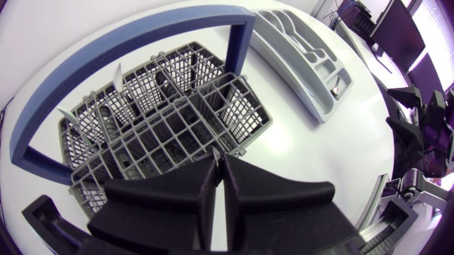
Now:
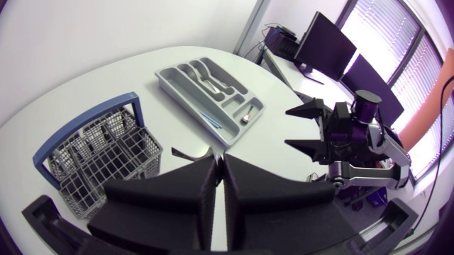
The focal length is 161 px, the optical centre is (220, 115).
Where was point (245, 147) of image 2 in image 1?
[336, 127]
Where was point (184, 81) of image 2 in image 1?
[269, 30]
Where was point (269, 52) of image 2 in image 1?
[343, 24]
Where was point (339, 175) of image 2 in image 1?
[413, 185]
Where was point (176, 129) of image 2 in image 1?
[259, 89]
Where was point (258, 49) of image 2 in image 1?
[329, 19]
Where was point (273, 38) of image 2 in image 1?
[348, 10]
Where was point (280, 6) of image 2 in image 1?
out of view
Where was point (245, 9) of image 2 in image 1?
out of view
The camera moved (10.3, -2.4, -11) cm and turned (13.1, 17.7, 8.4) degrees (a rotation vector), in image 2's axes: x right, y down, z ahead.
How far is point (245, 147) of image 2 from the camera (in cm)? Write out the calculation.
Same point in image 1: (336, 127)
Lens distortion: too large to triangulate
Estimated depth ≈ 50.5 cm
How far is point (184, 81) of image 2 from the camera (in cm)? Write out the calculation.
Same point in image 1: (269, 30)
Lens distortion: too large to triangulate
Estimated depth ≈ 55.8 cm
